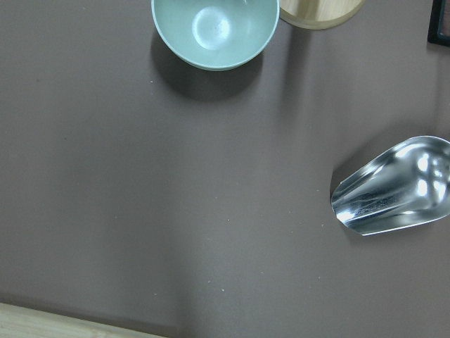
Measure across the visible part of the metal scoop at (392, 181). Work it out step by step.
True span: about 9.2 cm
Endpoints: (386, 151), (401, 227)
Span in pixels = sqrt((401 - 386)^2 + (227 - 151)^2) = 77 px
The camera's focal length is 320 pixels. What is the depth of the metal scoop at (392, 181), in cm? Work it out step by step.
Distance = focal length * true span / span in pixels = 320 * 9.2 / 77 = 38.2 cm
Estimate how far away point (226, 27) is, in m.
0.390
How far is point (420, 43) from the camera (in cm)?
41.2
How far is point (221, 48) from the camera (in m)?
0.389
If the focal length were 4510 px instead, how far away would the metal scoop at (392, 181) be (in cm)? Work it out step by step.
Distance = focal length * true span / span in pixels = 4510 * 9.2 / 77 = 538.9 cm
